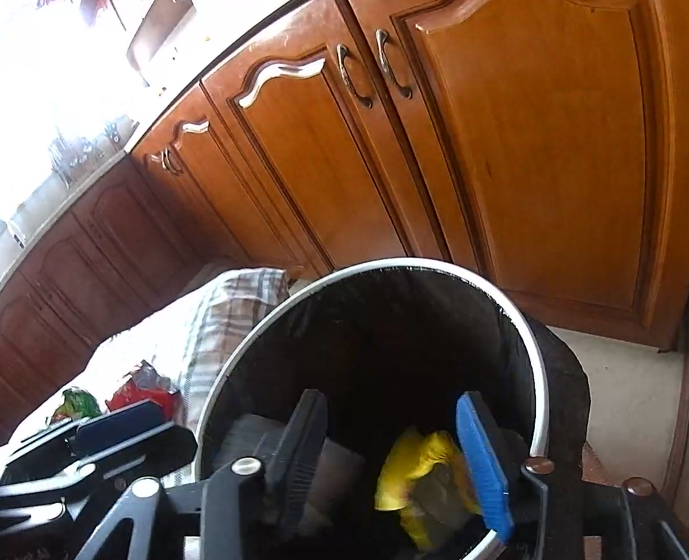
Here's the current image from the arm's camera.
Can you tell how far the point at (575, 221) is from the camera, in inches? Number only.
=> 17.0
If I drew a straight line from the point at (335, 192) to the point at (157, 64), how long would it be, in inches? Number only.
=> 72.5
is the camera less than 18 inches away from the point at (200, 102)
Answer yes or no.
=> no
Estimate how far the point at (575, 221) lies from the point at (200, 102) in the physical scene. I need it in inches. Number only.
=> 33.1
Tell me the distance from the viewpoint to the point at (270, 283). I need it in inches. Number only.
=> 14.9
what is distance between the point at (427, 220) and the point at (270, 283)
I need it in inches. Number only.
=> 13.9
